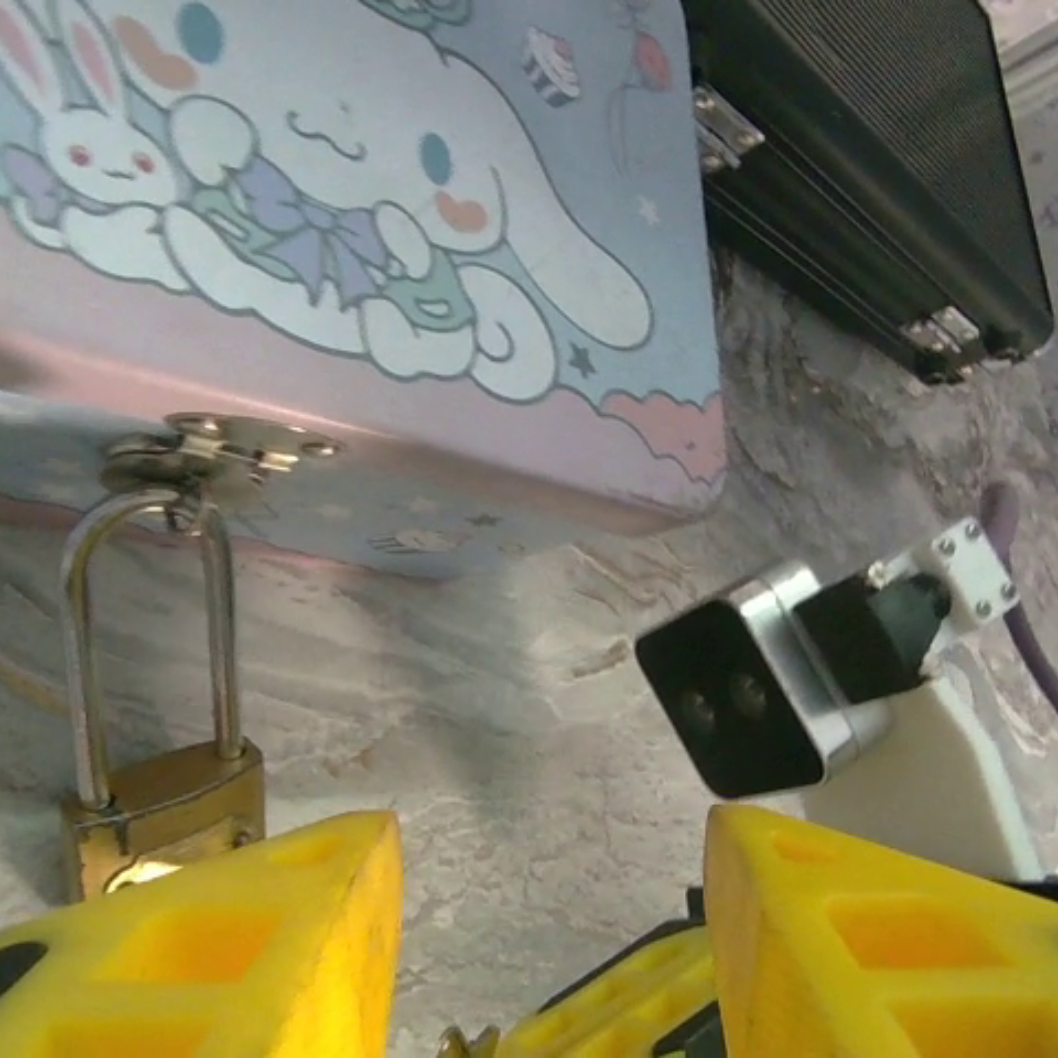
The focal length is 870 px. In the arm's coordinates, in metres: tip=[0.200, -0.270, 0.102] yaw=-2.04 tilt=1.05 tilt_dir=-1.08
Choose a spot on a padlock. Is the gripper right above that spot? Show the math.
Padlock: at (162, 814)
Spot straight below the gripper: (194, 847)
Gap right in the image ≈ -0.015 m
Gap up in the image ≈ 0.005 m
Image right, in the arm's axes = (cos(yaw), sin(yaw)) = (cos(-2.04), sin(-2.04)) = (-0.452, -0.892)
Image up, in the arm's axes = (-sin(yaw), cos(yaw)) = (0.892, -0.452)
Move = gap right × image right + gap up × image up = -0.015 × (-0.452, -0.892) + 0.005 × (0.892, -0.452) = (0.011, 0.011) m
Goal = tip + move = (0.200, -0.270) + (0.011, 0.011) = (0.211, -0.259) m
Distance to move = √(0.011² + 0.011²) = 0.016 m
Lined up (within 0.02 m)? 0.016 < 0.02, so yes
